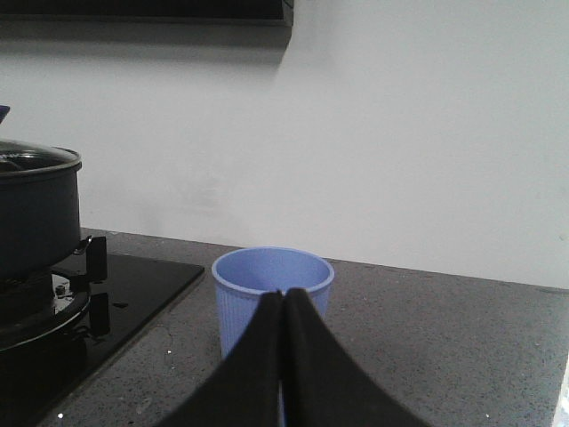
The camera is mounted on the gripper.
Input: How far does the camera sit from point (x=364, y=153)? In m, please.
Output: 0.57
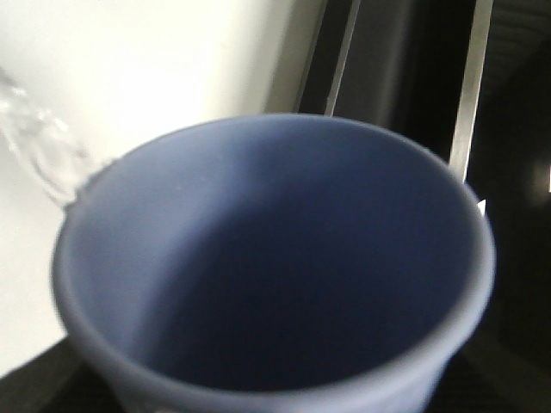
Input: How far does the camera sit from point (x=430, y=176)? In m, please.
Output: 0.10
